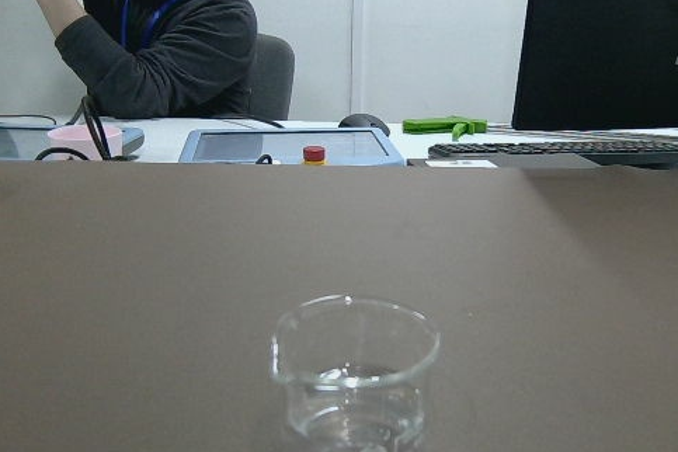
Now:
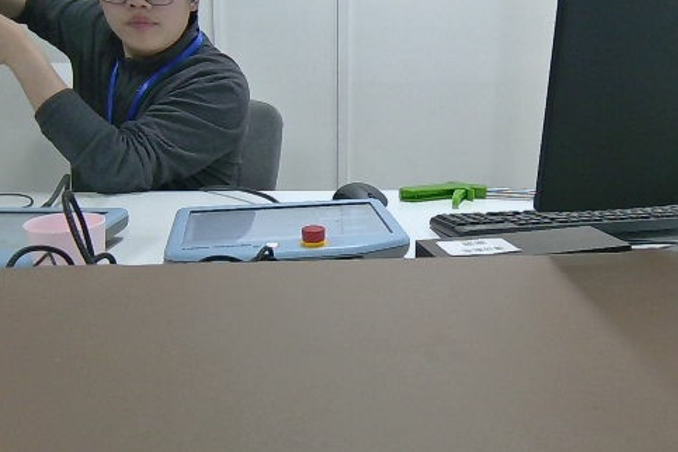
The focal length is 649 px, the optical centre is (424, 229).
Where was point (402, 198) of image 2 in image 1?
[404, 130]
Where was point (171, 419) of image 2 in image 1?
[172, 266]
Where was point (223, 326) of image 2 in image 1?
[220, 207]
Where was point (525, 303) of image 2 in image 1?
[489, 202]
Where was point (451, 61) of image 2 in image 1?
[465, 2]
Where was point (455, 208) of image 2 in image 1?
[454, 140]
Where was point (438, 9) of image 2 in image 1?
out of view
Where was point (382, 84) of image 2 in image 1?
[396, 24]
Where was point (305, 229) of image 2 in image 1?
[306, 149]
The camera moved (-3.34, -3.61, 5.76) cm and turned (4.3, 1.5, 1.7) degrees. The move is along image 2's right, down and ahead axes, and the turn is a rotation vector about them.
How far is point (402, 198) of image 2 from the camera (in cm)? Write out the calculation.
Match in image 1: (404, 130)
Lens distortion: small
Corrected for the turn = (404, 130) rotated by (-4.3, -1.5, -1.7) degrees = (385, 180)
Disparity in y = 180 − 198 = -18 px
Pixels from centre = 180 − 229 = -49 px
Depth = (focal length × move down − pixels from centre × move ahead) / disparity = (649 × (-3.61) − (-49) × 5.76) / (-18) = (-2342.89 − (-282.24)) / (-18) = -2060.65 / (-18) = 114.5 cm
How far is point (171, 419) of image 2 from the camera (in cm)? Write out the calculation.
Match in image 1: (172, 266)
Lens distortion: small
Corrected for the turn = (172, 266) rotated by (-4.3, -1.5, -1.7) degrees = (152, 324)
Disparity in y = 324 − 419 = -95 px
Pixels from centre = 324 − 229 = 95 px
Depth = (focal length × move down − pixels from centre × move ahead) / disparity = (649 × (-3.61) − 95 × 5.76) / (-95) = (-2342.89 − 547.2) / (-95) = -2890.09 / (-95) = 30.4 cm
